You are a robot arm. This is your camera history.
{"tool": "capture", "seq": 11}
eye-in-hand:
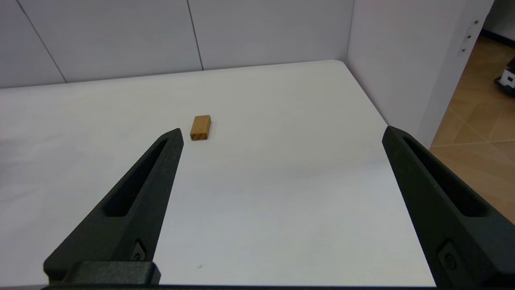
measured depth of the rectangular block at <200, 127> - 46.1 cm
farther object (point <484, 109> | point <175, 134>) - point <484, 109>
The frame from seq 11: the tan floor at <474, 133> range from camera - 145.7 cm
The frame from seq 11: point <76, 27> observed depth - 61.3 cm
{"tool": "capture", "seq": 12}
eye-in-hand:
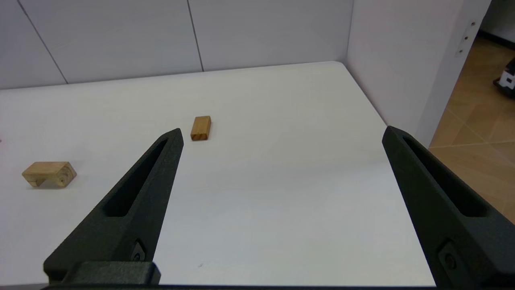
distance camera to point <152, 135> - 48.3 cm
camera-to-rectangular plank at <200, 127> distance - 46.0 cm
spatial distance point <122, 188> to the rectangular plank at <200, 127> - 38.1 cm
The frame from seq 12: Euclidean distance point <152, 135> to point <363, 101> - 41.1 cm
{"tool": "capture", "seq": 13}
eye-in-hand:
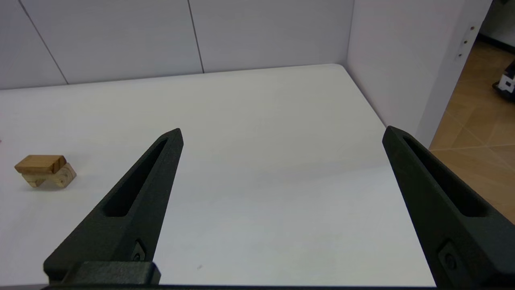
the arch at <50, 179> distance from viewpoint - 38.5 cm
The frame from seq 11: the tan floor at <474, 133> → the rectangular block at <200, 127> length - 166.3 cm
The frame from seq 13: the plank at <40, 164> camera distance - 37.6 cm
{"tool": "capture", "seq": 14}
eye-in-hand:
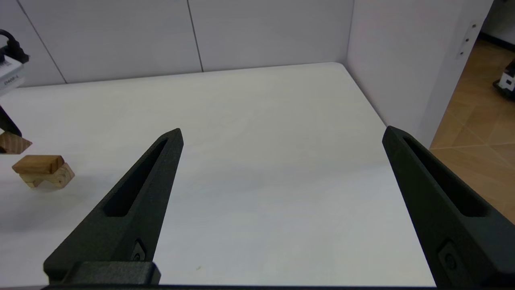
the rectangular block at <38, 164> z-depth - 37.5 cm
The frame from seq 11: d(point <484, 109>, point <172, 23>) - 192.0 cm
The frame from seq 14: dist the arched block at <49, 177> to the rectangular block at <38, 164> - 2.4 cm
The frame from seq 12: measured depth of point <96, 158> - 44.1 cm
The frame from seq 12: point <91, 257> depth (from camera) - 6.4 cm
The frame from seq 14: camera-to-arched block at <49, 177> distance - 38.2 cm
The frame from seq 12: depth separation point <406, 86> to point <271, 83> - 21.9 cm
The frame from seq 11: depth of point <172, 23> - 61.2 cm
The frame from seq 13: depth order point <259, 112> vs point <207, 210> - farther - point <259, 112>
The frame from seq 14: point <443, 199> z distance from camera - 8.0 cm
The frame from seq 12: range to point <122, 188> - 8.7 cm
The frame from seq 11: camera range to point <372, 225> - 29.6 cm
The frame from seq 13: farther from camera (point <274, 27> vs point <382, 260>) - point <274, 27>
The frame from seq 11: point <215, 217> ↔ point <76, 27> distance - 60.3 cm
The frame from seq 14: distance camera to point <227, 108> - 53.7 cm
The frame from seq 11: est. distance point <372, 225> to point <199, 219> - 20.6 cm
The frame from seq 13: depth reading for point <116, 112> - 56.9 cm
